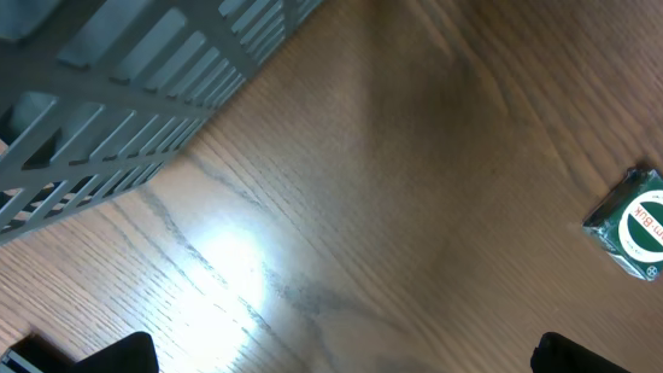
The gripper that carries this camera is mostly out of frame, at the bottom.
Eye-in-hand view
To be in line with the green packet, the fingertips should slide twenty-three centimetres to the right.
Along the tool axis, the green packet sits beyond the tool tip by twenty centimetres.
